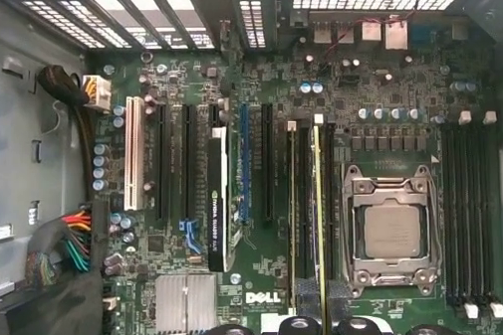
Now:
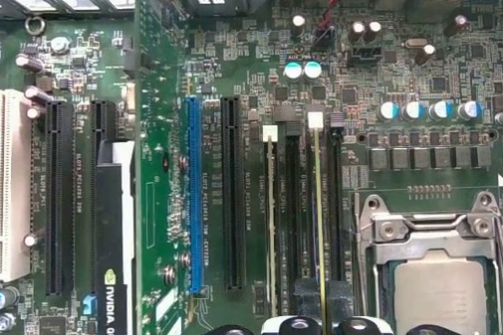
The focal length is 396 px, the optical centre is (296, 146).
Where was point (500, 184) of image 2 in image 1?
[432, 161]
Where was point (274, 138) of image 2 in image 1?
[294, 129]
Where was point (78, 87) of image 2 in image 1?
[172, 96]
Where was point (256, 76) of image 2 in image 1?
[282, 91]
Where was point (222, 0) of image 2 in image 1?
[264, 45]
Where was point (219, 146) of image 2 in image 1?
[259, 133]
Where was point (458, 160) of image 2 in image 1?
[406, 145]
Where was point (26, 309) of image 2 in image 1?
[140, 230]
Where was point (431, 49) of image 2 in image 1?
[390, 76]
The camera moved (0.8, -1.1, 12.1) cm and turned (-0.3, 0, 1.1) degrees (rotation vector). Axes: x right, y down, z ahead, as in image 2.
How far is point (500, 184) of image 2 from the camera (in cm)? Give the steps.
Match in image 1: (432, 161)
Lens distortion: small
Corrected for the turn = (432, 161) rotated by (0.3, 0, -1.1) degrees = (432, 156)
Shift in x = 432 - 500 = -68 px
Pixels from centre = 432 - 296 = 136 px
Depth = (focal length * move right - pixels from centre * move ahead) / shift = (396 * 0.8 - 136 * 12.1) / (-68) = (316.8 - 1645.6) / (-68) = -1328.8 / (-68) = 19.5 cm
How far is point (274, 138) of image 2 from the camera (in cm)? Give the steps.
Match in image 1: (294, 129)
Lens distortion: small
Corrected for the turn = (294, 129) rotated by (0.3, 0, -1.1) degrees = (294, 127)
Shift in x = 294 - 274 = 20 px
Pixels from centre = 294 - 296 = -2 px
Depth = (focal length * move right - pixels from centre * move ahead) / shift = (396 * 0.8 - (-2) * 12.1) / 20 = (316.8 - (-24.2)) / 20 = 341 / 20 = 17.1 cm
